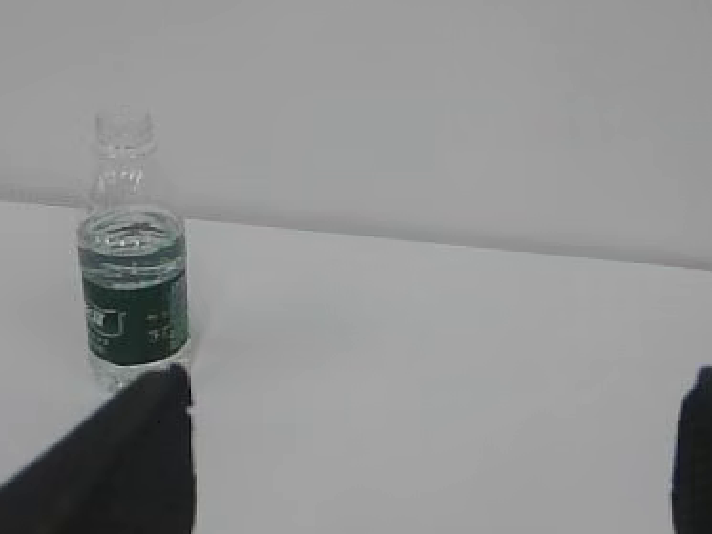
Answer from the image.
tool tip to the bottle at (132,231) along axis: 38.1cm
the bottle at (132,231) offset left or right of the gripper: Left: 16.1cm
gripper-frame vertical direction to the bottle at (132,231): Down
